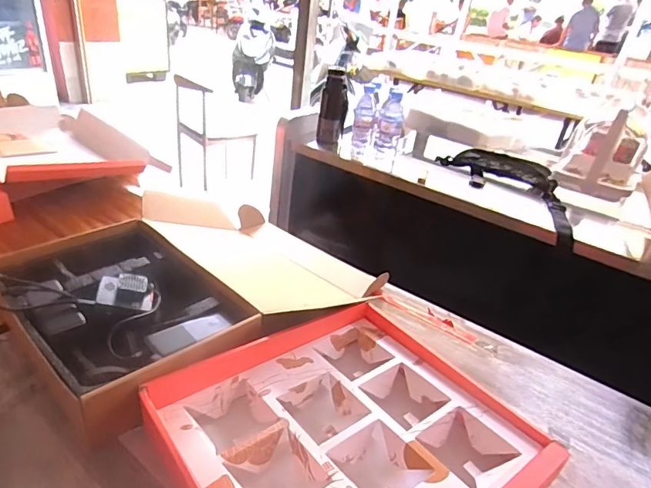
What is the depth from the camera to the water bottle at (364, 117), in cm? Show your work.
Opposite edges: (370, 82), (362, 161)
Real span across the line of sight ≈ 22.4 cm
Span in the image = √((370 - 362)² + (161 - 82)²) = 79 px
Focal length ≈ 460 px
Distance = focal length · real span / span in the image = 460 · 22.4 / 79 = 130.4 cm
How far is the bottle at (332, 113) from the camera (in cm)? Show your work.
Opposite edges: (339, 67), (328, 149)
Real span across the line of sight ≈ 24.2 cm
Span in the image = √((339 - 328)² + (149 - 67)²) = 83 px
Distance = focal length · real span / span in the image = 460 · 24.2 / 83 = 134.1 cm
